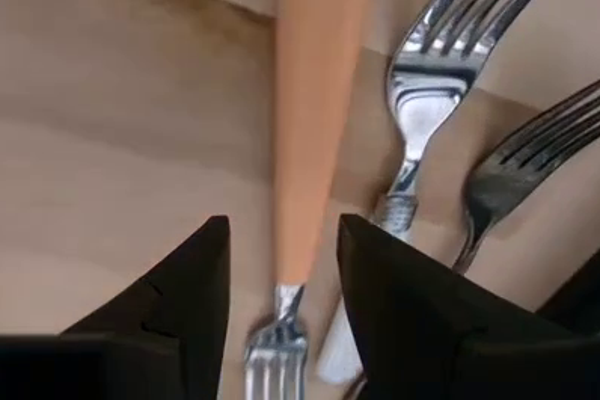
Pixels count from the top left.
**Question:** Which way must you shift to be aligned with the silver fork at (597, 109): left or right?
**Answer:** right

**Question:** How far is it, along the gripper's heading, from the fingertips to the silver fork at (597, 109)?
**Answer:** 0.031 m

